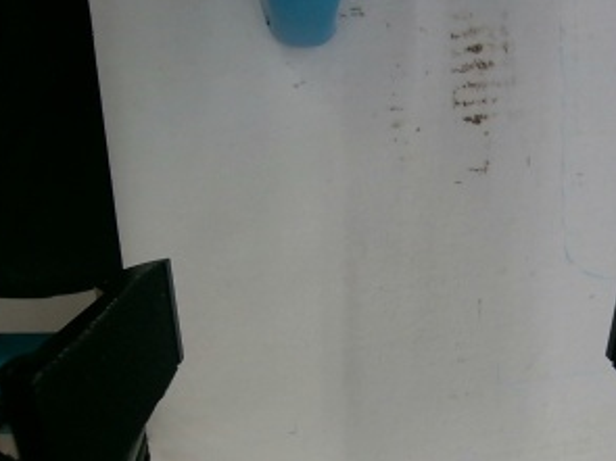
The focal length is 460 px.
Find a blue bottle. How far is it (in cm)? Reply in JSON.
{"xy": [303, 23], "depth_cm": 24.2}
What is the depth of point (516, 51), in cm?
29.9
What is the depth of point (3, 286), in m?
0.391
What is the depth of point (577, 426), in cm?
33.7
